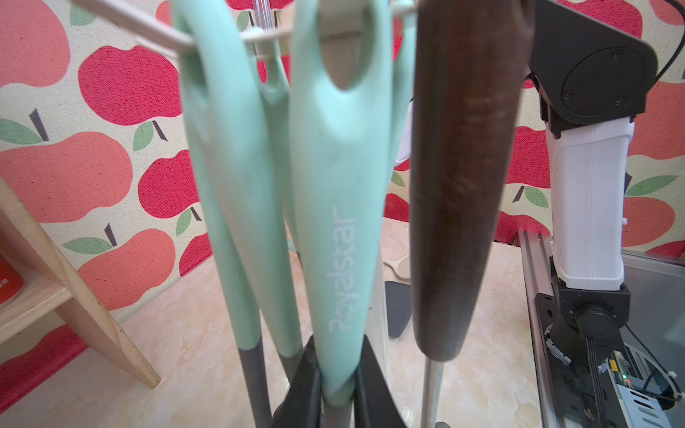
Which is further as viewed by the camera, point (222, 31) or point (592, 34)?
point (592, 34)

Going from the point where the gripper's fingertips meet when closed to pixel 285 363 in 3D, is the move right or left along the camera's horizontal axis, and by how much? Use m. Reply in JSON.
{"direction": "left", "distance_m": 0.018}

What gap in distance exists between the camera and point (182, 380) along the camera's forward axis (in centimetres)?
38.2

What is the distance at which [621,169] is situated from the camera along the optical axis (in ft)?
0.699

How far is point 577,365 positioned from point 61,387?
0.792 metres

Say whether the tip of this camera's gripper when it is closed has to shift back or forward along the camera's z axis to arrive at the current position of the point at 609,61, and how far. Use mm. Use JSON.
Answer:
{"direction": "forward", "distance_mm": 81}

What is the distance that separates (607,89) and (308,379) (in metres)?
0.278

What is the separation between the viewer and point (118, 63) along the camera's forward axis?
17.67 inches

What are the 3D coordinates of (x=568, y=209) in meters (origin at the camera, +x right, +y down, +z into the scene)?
(0.239, 0.000, 0.247)

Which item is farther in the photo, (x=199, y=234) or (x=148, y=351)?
(x=199, y=234)

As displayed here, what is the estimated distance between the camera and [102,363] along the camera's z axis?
1.370 feet

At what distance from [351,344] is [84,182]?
23.30 inches

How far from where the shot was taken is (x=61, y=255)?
0.261 metres

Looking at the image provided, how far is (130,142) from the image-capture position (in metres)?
0.478

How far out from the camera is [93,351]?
437mm

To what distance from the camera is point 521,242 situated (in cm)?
58.5

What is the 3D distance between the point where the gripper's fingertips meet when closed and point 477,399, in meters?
0.365

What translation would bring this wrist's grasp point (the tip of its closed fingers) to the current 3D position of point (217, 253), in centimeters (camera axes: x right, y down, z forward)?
(-3.5, -3.9, -2.6)

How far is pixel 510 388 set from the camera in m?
0.340

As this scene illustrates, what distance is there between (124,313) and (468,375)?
26.08 inches

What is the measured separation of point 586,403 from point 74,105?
876 mm

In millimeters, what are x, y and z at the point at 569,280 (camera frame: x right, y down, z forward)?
(270, 77, 279)

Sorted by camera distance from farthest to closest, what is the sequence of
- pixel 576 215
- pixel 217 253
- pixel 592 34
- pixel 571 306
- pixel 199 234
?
pixel 199 234, pixel 571 306, pixel 576 215, pixel 592 34, pixel 217 253

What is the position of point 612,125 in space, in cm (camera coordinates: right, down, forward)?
(23.1, -6.6, 20.1)

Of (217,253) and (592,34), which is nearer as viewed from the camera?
(217,253)

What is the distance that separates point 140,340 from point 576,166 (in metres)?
0.689

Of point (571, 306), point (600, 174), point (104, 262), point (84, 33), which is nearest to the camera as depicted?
point (600, 174)
